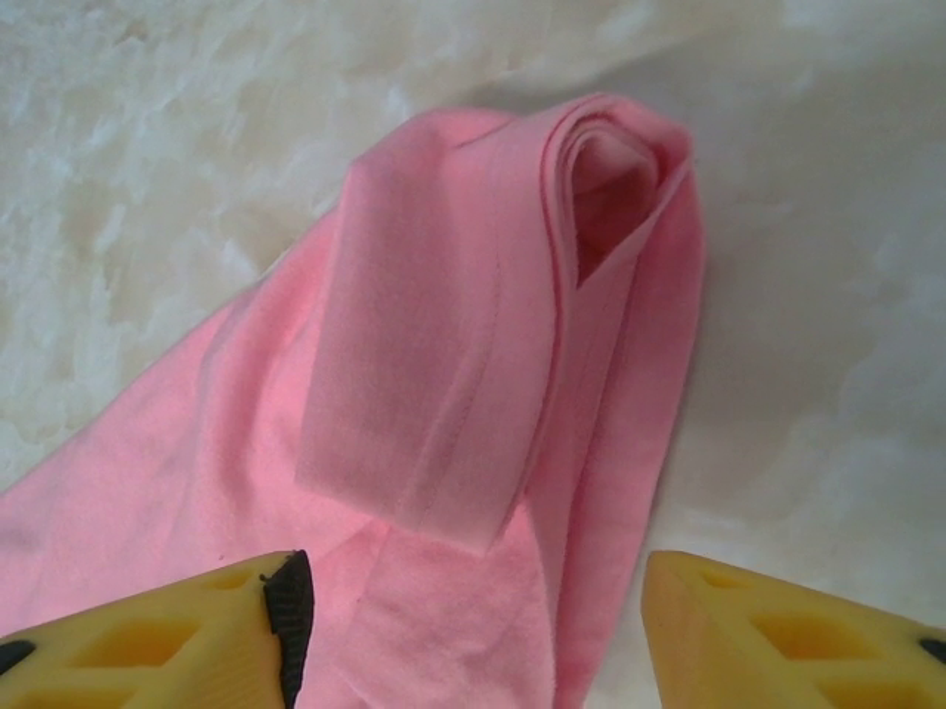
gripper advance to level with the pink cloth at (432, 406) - 46mm
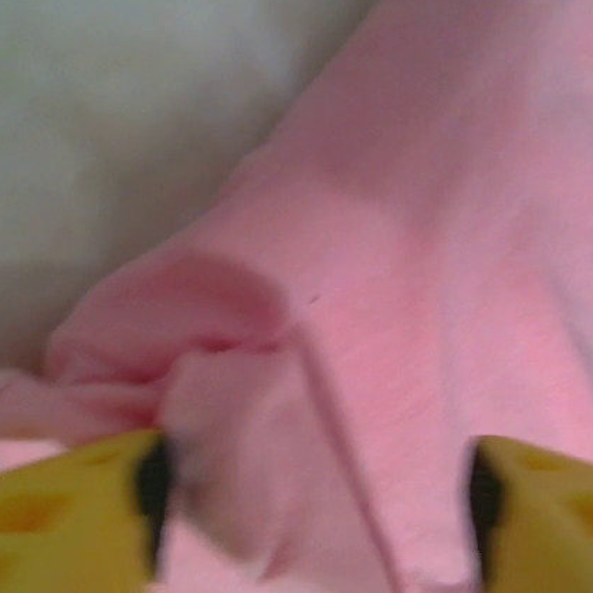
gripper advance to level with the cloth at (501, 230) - 74mm
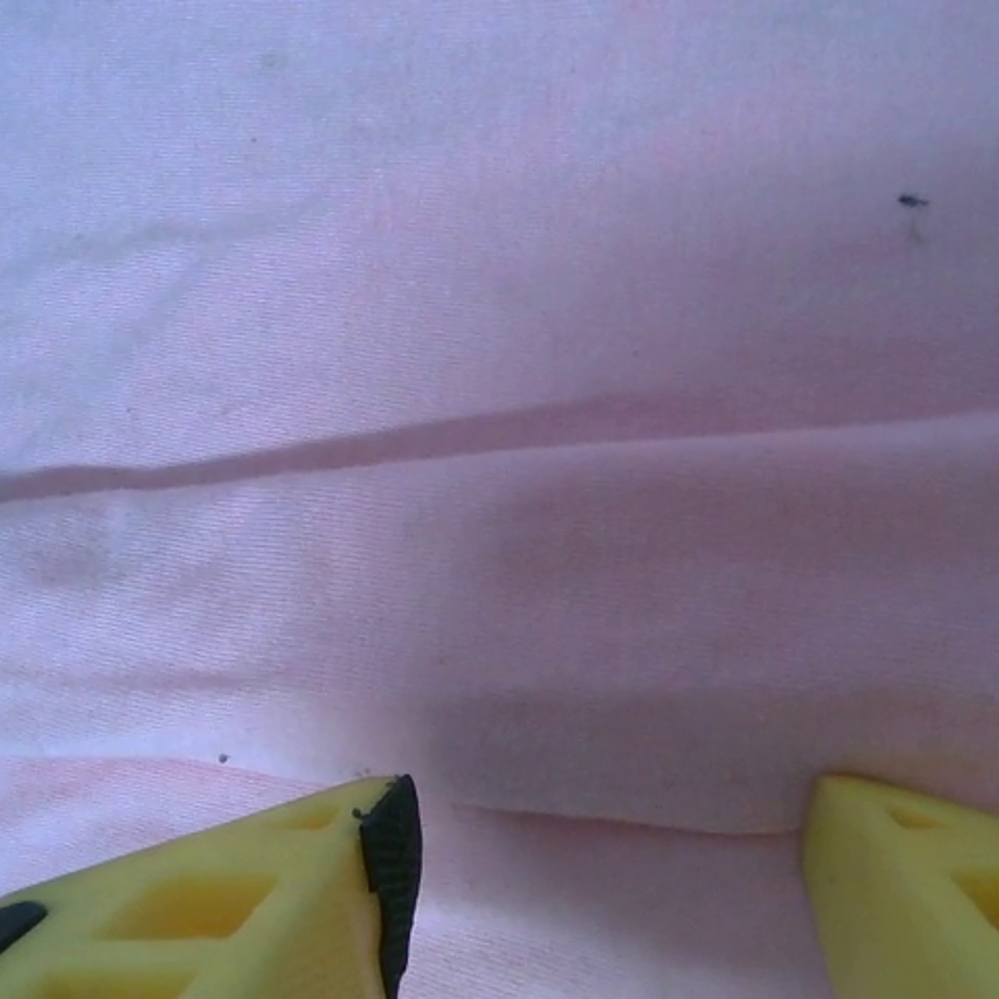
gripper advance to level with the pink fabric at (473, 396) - 36mm
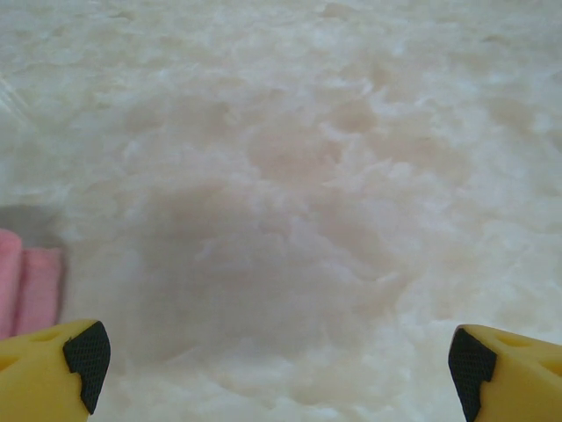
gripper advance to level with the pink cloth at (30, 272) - 93mm
